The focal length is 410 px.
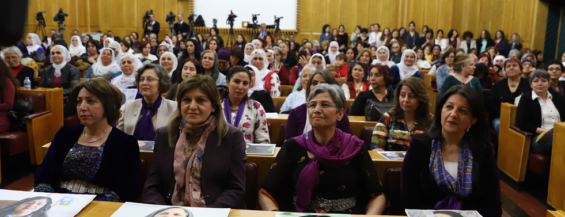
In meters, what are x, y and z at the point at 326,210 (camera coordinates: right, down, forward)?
(0.21, 0.50, 1.96)

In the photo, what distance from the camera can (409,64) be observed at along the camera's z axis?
264 inches

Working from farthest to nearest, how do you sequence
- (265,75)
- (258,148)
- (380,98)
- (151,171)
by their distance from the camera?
(265,75)
(380,98)
(258,148)
(151,171)

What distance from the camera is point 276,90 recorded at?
17.6 feet

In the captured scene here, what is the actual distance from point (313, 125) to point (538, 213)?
2.38m

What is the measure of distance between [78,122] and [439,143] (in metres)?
4.79

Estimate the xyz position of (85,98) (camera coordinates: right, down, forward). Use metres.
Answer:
(-1.02, -0.05, 2.15)

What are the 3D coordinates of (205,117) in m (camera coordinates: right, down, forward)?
(-0.39, 0.04, 2.09)

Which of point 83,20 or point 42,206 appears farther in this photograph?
point 83,20

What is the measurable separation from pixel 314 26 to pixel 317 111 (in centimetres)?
1246

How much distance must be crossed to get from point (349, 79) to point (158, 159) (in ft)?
10.9

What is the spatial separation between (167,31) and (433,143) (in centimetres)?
1380

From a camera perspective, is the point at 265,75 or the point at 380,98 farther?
the point at 265,75

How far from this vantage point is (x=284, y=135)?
3459 millimetres

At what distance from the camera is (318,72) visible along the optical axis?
12.2ft

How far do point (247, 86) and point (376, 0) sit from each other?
11.8 metres

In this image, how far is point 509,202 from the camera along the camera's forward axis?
3.51 meters

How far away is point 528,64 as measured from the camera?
523 cm

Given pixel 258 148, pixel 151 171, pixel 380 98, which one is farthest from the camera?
pixel 380 98

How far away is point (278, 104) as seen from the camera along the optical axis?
4.73 metres

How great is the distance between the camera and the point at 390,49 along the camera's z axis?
10.8 metres

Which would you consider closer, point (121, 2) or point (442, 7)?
point (442, 7)

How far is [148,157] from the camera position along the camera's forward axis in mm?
2535
